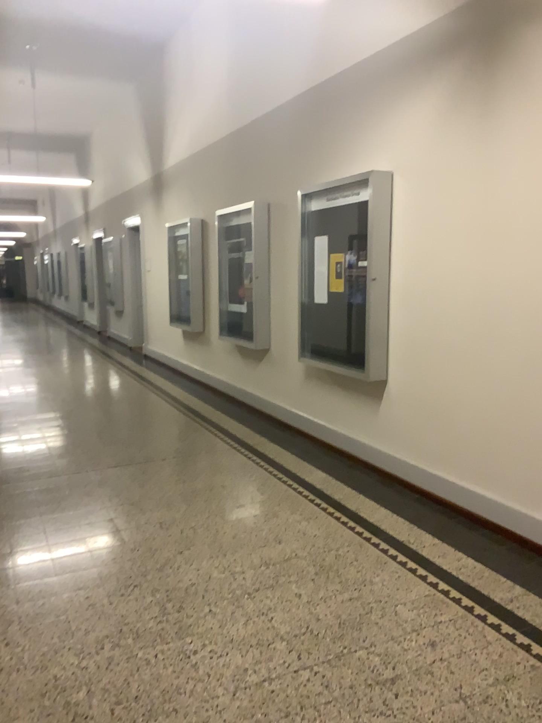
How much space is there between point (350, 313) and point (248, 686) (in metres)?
2.98

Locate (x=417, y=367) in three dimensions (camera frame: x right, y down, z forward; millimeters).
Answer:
(1013, 93, 4129)

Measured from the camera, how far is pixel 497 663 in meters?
2.35

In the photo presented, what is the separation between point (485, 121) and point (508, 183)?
1.34 feet

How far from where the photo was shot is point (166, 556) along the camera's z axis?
3.22 meters

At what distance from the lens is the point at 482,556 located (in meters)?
3.16

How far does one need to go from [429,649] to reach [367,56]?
3.89 metres

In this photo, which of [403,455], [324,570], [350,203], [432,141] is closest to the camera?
[324,570]

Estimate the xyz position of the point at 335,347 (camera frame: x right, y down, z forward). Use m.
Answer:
(0.53, -0.05, 4.88)

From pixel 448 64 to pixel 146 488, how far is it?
3371mm

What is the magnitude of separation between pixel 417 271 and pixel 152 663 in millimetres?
2850

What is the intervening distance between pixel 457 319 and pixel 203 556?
81.2 inches

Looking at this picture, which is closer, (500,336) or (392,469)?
(500,336)

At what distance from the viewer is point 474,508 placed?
367 cm

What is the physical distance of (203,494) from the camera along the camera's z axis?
413 cm

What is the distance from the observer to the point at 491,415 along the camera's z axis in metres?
3.54

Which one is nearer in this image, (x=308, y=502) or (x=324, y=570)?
(x=324, y=570)

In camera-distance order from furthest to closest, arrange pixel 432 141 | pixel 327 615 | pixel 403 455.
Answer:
pixel 403 455
pixel 432 141
pixel 327 615

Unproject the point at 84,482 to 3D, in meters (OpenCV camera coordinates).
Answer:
(-1.33, 0.93, 4.32)

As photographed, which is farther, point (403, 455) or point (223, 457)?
point (223, 457)

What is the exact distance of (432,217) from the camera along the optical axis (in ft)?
12.7

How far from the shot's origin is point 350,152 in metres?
4.61

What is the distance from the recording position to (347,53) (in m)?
4.51
